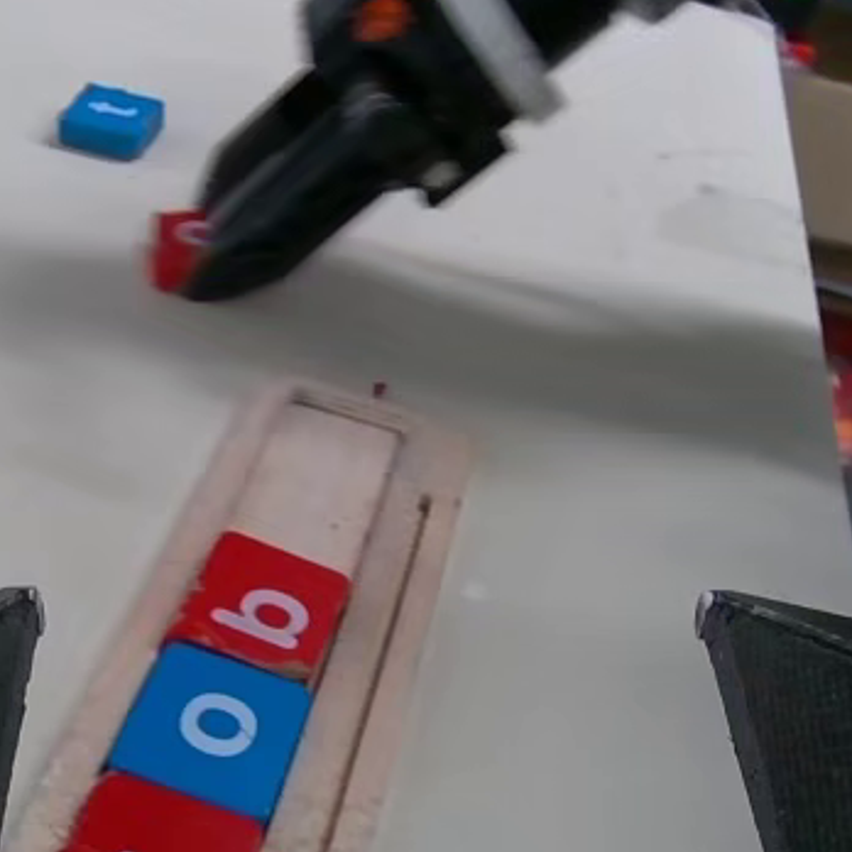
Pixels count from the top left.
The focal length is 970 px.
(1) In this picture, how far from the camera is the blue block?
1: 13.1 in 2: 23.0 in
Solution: 1: 13.1 in
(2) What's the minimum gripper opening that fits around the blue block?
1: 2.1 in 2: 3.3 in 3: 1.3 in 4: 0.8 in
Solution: 3: 1.3 in
